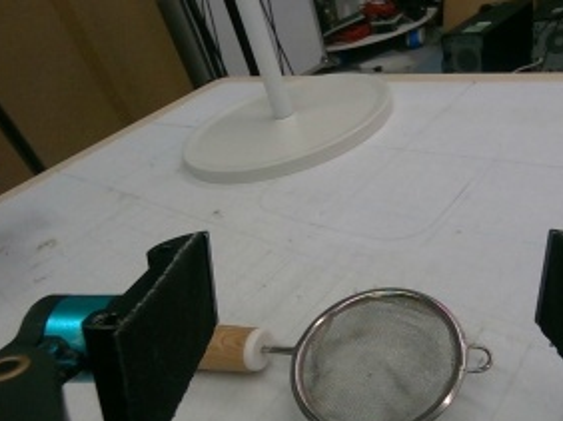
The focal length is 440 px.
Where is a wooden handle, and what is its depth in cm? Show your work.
Pixel: (236, 354)
Opposite edges: (232, 369), (234, 326)
Span in the image = √((234 - 232)² + (369 - 326)²) = 43 px
Real span ≈ 1.9 cm
Depth = focal length · real span / span in the image = 440 · 1.9 / 43 = 19.4 cm
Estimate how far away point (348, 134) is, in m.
0.349
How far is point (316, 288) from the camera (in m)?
0.230
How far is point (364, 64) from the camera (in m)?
2.762
